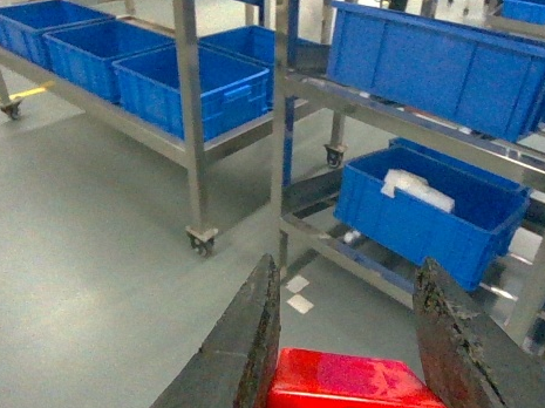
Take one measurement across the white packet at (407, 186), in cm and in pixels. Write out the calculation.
Real span ≈ 17.0 cm
Opposite edges: (383, 180), (451, 198)
Span in pixels = √((451 − 383)² + (198 − 180)²) = 70 px
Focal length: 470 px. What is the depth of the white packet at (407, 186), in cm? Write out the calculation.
Depth = focal length × real span ÷ span in pixels = 470 × 17.0 ÷ 70 = 114.1 cm
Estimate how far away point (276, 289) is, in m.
0.090
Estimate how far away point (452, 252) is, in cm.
111.6
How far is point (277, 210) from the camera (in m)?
1.309
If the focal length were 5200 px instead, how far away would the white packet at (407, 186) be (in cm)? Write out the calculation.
Depth = focal length × real span ÷ span in pixels = 5200 × 17.0 ÷ 70 = 1262.9 cm
